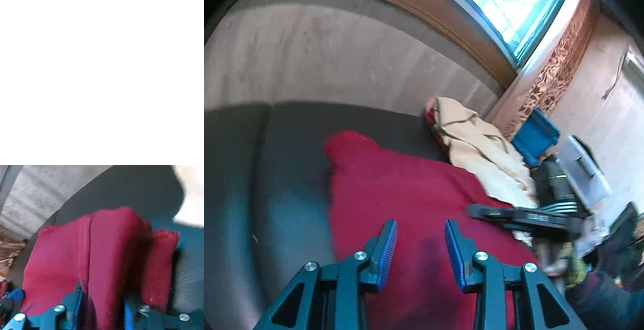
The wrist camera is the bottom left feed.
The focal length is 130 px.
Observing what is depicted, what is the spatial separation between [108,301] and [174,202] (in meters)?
0.14

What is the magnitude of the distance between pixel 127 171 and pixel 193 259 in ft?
0.86

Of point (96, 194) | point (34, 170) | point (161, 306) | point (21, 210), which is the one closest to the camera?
point (161, 306)

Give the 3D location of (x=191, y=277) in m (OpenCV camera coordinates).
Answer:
(0.078, 0.026, 0.094)

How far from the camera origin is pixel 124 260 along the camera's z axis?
0.09m

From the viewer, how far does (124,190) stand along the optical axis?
238 mm

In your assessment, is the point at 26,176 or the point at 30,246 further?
the point at 30,246

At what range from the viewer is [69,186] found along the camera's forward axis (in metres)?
0.49

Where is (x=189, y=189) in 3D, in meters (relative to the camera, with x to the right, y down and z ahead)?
(0.100, -0.067, 0.117)

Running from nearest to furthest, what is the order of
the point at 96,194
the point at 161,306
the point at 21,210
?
the point at 161,306 < the point at 96,194 < the point at 21,210

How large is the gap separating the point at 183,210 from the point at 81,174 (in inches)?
16.83

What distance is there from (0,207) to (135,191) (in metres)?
0.72

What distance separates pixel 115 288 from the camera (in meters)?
0.09

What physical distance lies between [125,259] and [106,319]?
0.147 ft

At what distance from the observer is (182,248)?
4.40 inches

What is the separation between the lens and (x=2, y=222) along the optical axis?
652 mm

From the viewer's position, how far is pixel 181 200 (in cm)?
13.5

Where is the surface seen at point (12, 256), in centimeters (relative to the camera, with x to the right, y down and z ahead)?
(-64.3, 6.4, 79.7)

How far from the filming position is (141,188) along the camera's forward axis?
20.5 centimetres

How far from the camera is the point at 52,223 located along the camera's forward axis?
19.52 inches

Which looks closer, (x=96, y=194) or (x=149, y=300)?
(x=149, y=300)

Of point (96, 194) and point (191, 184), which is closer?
point (191, 184)

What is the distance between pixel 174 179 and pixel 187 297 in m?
0.17
